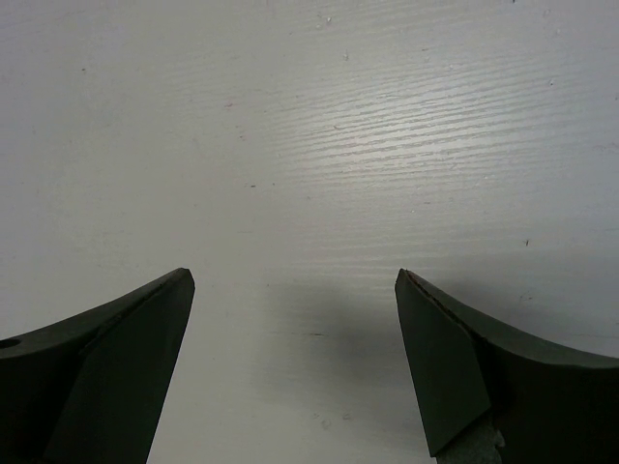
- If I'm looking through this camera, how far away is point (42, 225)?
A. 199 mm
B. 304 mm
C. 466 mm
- B
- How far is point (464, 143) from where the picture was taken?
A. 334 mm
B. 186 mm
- B
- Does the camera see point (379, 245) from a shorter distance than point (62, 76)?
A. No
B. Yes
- B
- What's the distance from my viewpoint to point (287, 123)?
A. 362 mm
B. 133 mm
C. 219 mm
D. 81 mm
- C
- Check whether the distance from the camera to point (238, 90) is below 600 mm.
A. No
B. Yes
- B
